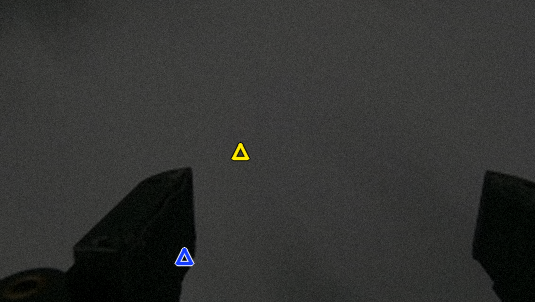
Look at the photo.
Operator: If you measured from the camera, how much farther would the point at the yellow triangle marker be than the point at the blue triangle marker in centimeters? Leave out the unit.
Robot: 11.0
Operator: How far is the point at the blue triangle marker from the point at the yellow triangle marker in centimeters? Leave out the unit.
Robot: 11.3
